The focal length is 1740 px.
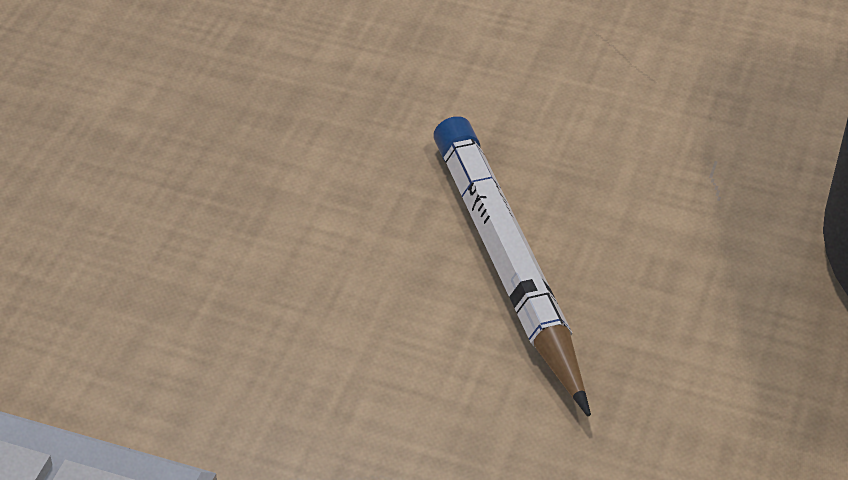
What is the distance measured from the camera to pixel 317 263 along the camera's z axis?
37.7cm

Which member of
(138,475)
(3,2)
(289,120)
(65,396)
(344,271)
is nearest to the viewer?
(138,475)

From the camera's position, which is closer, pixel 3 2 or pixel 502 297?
pixel 502 297

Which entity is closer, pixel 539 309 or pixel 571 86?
pixel 539 309

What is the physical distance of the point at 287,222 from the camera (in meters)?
0.386

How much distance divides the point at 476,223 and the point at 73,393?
9.4cm

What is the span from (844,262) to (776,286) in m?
0.016

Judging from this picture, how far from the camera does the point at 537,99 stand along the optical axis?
416 millimetres

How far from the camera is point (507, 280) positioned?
366 millimetres

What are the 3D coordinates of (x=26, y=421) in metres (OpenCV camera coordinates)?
(-0.075, 0.034, 0.329)

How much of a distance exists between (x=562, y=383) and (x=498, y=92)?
9.5 cm

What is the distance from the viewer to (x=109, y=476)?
316 mm

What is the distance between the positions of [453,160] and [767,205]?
0.071 meters

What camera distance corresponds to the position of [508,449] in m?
0.342

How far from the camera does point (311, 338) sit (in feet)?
1.188

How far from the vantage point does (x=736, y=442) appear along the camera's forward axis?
344 millimetres

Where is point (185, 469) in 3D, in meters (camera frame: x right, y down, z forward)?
(-0.044, 0.042, 0.321)

